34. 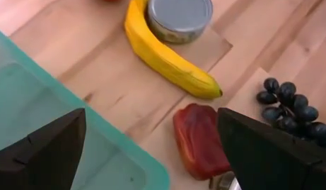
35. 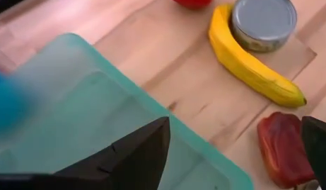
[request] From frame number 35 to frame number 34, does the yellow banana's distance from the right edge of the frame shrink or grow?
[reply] grow
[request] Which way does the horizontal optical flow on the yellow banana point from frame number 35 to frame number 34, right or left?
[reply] left
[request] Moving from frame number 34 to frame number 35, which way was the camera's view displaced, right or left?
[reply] left
